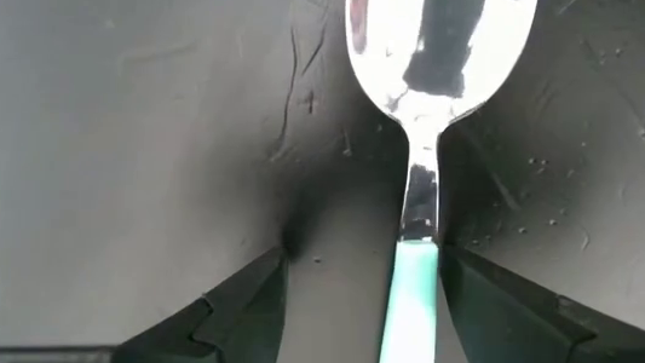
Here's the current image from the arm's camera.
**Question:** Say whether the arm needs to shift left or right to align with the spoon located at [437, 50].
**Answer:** right

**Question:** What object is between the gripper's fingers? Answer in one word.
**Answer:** Spoon

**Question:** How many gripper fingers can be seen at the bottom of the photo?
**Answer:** Two gripper fingers can be seen.

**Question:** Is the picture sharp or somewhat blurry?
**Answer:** The picture is somewhat soft and blurry.

